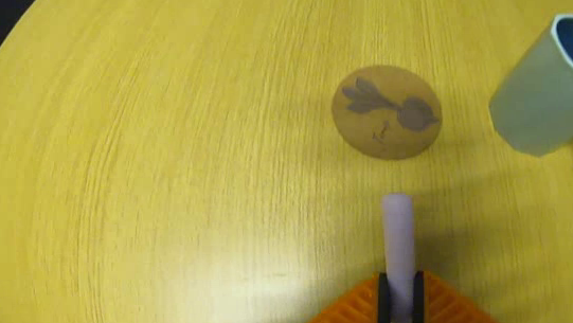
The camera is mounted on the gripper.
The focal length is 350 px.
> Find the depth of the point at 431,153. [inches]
Roughly 8.8 inches from the viewpoint.
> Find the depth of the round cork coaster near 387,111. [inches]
Roughly 9.4 inches from the viewpoint.
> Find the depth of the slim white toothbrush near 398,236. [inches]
Roughly 5.1 inches from the viewpoint.
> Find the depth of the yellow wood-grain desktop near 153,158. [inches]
Roughly 9.5 inches from the viewpoint.
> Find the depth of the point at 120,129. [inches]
Roughly 10.0 inches from the viewpoint.
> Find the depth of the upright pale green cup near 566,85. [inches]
Roughly 5.5 inches from the viewpoint.
